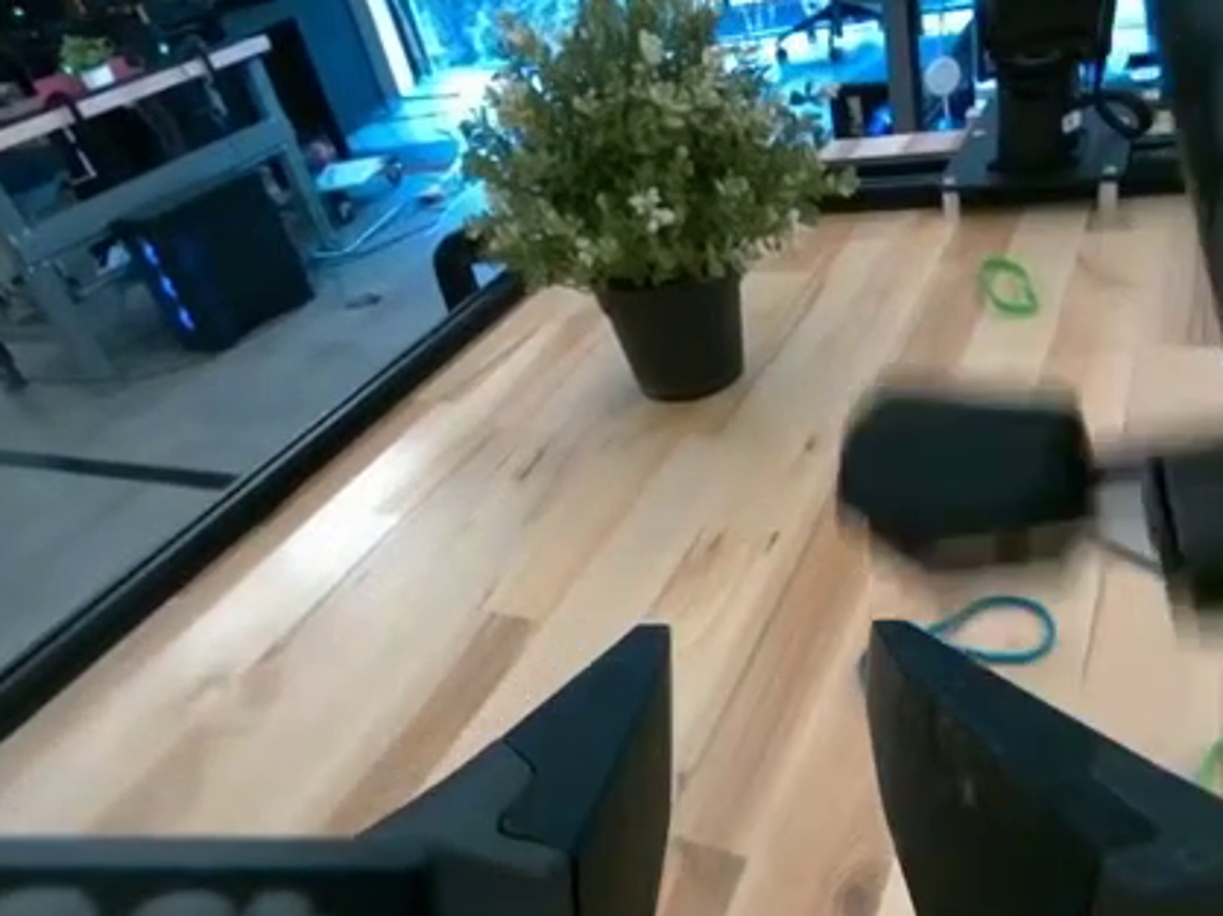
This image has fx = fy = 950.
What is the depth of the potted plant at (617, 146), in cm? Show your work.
Real span ≈ 16.0 cm
Edges: (503, 46), (750, 261)
Span in the image = √((750 − 503)² + (261 − 46)²) = 327 px
Distance = focal length × real span ÷ span in the image = 950 × 16.0 ÷ 327 = 46.5 cm
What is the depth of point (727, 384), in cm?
55.7
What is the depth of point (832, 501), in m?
0.445
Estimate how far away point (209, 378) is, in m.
3.085
